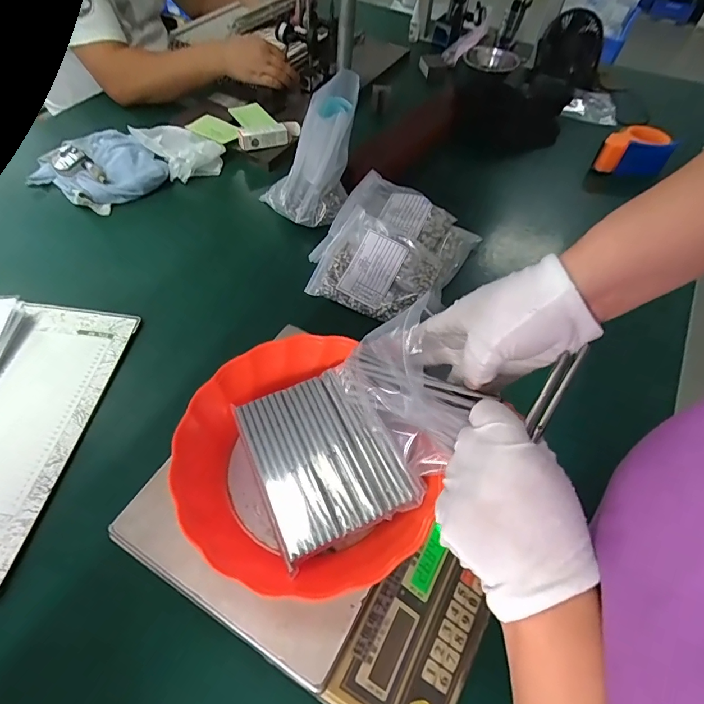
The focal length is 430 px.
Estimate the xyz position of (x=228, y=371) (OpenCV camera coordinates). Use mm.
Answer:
(-112, 18, 385)

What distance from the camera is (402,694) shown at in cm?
32.6

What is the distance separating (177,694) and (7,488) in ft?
0.911

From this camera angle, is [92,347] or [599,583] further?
[92,347]

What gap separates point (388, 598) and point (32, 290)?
0.676m

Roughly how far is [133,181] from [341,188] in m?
0.349

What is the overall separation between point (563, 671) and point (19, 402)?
1.974 ft

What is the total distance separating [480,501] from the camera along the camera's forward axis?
0.231m

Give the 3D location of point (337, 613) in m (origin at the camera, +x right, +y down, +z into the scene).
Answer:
(-0.010, 0.192, 0.312)

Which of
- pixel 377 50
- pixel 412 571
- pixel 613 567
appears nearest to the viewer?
pixel 613 567

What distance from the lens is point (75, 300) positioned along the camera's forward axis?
0.662m

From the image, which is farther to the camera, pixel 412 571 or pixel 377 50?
pixel 377 50

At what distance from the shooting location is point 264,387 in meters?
0.400

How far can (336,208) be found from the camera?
27.94 inches

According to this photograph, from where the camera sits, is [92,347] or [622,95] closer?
[92,347]

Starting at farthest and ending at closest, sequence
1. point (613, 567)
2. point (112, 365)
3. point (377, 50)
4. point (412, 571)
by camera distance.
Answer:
point (377, 50)
point (112, 365)
point (412, 571)
point (613, 567)

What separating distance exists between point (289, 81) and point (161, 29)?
1.469 ft

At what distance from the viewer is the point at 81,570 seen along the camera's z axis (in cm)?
43.8

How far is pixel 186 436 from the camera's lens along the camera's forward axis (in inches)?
13.49

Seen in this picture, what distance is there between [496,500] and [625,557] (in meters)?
0.064

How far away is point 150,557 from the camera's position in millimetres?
333

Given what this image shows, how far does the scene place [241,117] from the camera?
83.0 centimetres

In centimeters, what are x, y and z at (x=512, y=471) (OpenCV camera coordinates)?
(8.7, 6.5, 23.1)
